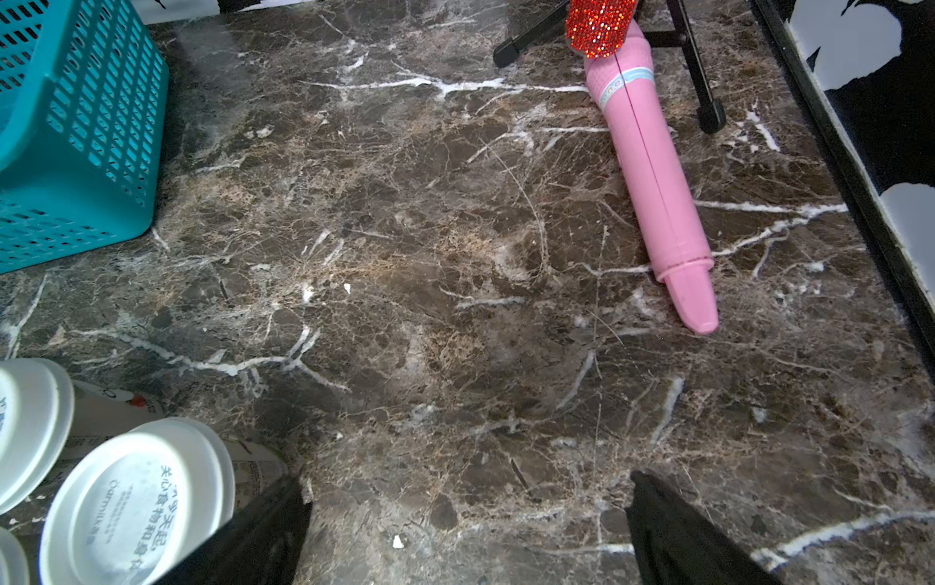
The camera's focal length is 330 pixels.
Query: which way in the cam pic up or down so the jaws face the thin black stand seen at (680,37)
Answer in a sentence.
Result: To point straight at the thin black stand seen at (680,37), the robot's hand shifts in its camera picture up.
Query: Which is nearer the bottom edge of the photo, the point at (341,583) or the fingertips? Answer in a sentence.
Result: The point at (341,583) is nearer the bottom of the photo than the fingertips.
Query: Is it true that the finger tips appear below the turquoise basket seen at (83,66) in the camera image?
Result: Yes.
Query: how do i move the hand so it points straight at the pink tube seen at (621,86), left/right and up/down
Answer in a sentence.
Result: Pointing the fingers straight at the pink tube calls for a shift of 11.2 centimeters right and 11.1 centimeters up.
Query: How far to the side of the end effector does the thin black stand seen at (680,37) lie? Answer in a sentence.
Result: The lateral shift required before the jaws line up with the thin black stand seen at (680,37) is 15.7 centimeters right.
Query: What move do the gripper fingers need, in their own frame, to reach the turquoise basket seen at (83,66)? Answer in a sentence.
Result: Your fingertips get to the turquoise basket if you move the hand 26.9 centimeters left, 12.3 centimeters up and 21.0 centimeters forward.
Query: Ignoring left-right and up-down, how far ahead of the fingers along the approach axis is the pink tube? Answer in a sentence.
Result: The forward distance from the fingertips along the gripper's pointing direction to the pink tube is 21.4 centimeters.
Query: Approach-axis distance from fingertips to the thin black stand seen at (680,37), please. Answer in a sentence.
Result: Counting only the direction the gripper points, the thin black stand seen at (680,37) is ahead of the jaw tips by 23.3 centimeters.
